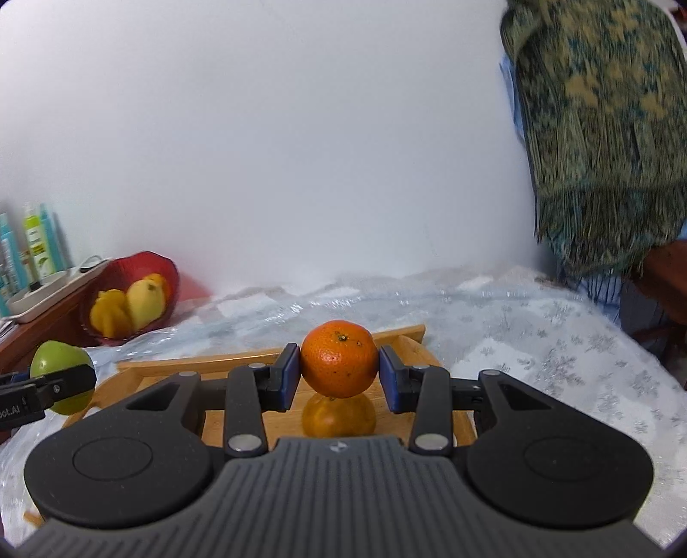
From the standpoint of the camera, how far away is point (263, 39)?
0.465 metres

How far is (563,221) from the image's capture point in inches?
16.54

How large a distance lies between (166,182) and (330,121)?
0.356m

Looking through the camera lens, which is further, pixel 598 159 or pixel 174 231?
pixel 174 231

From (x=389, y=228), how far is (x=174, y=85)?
525 mm

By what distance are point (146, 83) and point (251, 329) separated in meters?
0.558

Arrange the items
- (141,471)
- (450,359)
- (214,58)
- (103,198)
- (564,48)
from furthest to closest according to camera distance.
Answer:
(103,198), (214,58), (564,48), (450,359), (141,471)

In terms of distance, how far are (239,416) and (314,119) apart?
55.5cm

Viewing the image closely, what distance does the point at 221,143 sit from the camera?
1.785ft

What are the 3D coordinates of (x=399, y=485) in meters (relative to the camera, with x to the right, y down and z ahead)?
(0.010, 0.036, 0.045)

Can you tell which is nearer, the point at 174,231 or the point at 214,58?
the point at 214,58

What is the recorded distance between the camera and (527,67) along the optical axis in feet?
1.375

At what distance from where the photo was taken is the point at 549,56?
39.3 cm

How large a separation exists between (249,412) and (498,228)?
0.627 m

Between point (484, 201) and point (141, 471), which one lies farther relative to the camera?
point (484, 201)

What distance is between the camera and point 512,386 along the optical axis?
0.081 metres

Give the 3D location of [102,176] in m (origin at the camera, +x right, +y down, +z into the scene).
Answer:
(-0.552, -0.229, 0.565)

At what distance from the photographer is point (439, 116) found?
51.1 centimetres

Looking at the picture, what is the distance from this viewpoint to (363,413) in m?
0.203

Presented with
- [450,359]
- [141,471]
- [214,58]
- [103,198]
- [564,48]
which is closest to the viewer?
[141,471]

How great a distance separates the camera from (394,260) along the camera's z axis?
618 millimetres

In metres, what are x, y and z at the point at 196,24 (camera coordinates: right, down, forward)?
(-0.289, -0.502, 0.445)

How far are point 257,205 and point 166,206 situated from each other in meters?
0.209
